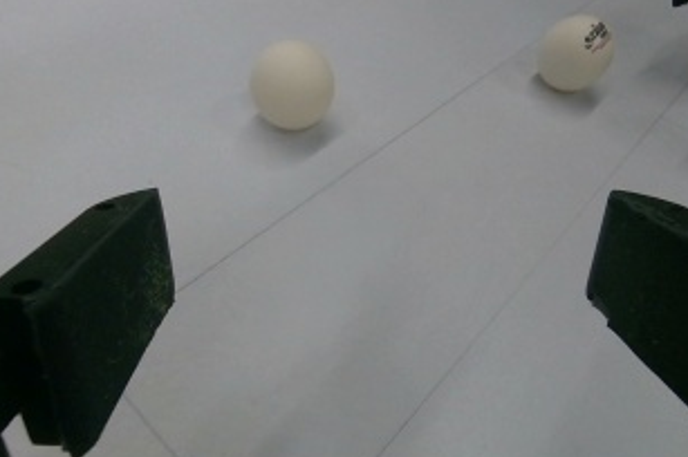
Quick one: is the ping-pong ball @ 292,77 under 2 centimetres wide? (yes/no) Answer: no
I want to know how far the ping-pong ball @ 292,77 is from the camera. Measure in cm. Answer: 21.5 centimetres from the camera.
